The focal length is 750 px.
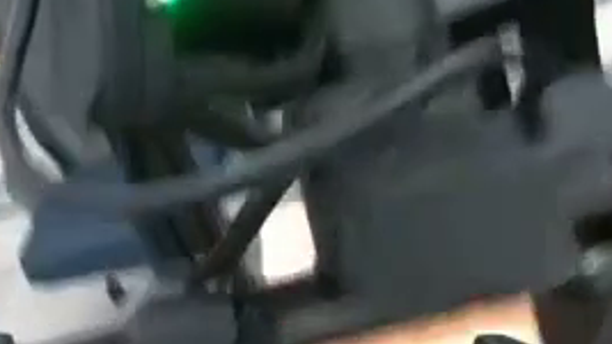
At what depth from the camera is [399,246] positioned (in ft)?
0.627

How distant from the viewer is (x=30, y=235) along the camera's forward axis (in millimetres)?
1678

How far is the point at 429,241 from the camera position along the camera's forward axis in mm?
189

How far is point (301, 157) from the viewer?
0.663ft

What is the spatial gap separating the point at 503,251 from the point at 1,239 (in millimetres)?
2754

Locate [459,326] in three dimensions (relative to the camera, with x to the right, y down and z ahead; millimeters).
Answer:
(104, 108, 534)

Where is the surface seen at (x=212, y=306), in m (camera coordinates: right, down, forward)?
(-0.028, 0.040, 0.218)

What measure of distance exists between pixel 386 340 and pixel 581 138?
15.26 inches

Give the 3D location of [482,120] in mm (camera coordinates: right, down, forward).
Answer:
(42, -12, 192)

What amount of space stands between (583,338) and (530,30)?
61.6cm

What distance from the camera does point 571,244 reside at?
0.606ft

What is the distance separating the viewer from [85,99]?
0.184m

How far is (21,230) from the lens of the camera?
264.9 centimetres

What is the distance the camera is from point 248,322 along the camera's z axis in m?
0.224

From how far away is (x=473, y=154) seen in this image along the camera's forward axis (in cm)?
18.1
